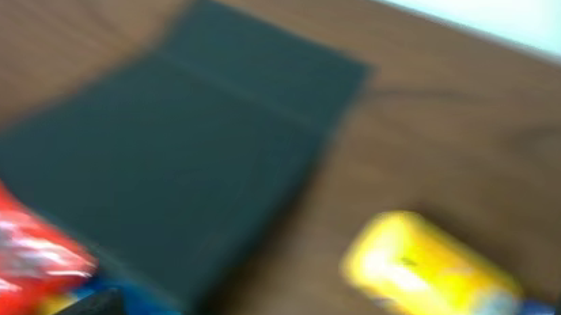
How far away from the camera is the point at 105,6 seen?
459 millimetres

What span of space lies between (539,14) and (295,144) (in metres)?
0.238

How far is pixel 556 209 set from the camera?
309mm

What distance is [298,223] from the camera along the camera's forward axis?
340 mm

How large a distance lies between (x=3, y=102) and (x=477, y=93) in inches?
16.63

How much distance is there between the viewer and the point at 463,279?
252 millimetres

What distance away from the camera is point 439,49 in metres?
0.379

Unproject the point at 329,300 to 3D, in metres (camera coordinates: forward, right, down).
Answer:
(0.314, 0.036, 0.103)

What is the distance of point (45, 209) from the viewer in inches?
11.42

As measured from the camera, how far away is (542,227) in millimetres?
306

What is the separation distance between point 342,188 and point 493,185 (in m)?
0.118

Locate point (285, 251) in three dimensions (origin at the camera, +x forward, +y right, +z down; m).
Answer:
(0.333, 0.005, 0.071)

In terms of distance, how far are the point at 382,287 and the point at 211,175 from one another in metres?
0.137

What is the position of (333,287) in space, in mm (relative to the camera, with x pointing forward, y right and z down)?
(317, 39, 94)

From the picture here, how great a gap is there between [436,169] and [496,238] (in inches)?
2.70

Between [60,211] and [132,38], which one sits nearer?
[60,211]

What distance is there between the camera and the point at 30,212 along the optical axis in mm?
291

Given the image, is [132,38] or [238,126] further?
[132,38]

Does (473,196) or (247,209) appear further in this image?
(473,196)

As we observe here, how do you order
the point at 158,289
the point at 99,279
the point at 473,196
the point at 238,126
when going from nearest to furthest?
the point at 158,289 → the point at 99,279 → the point at 473,196 → the point at 238,126

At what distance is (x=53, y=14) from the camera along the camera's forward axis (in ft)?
1.526

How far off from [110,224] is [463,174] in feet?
0.831

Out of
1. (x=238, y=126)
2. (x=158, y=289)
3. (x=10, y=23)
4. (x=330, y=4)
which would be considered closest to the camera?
(x=158, y=289)
